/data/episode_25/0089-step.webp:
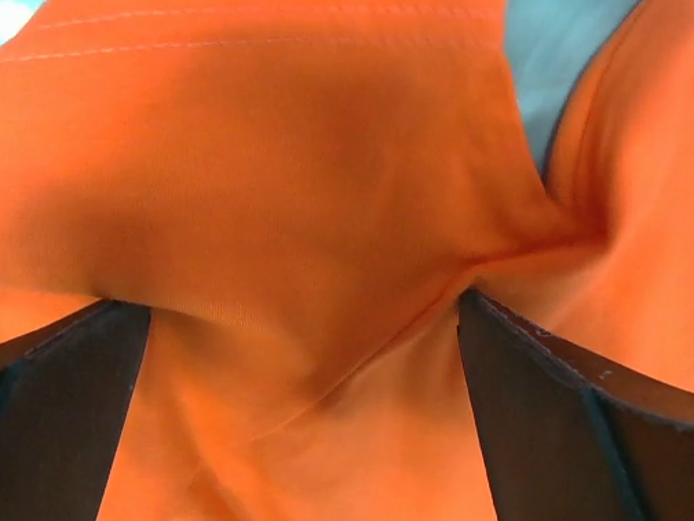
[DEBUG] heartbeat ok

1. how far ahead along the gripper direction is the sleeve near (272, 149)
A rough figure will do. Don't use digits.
Two centimetres.
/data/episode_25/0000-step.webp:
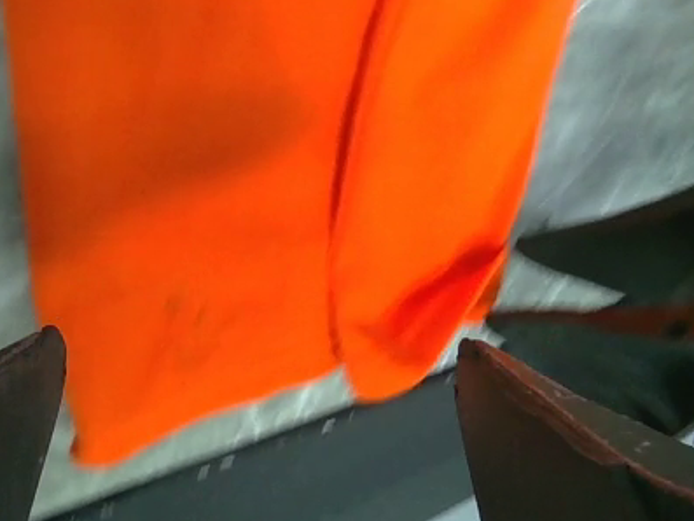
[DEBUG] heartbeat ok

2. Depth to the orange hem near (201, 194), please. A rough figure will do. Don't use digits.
Twenty centimetres.
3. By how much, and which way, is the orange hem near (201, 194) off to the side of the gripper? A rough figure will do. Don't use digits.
Left: two centimetres.
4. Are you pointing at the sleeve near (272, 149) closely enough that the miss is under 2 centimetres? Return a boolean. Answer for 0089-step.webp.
False
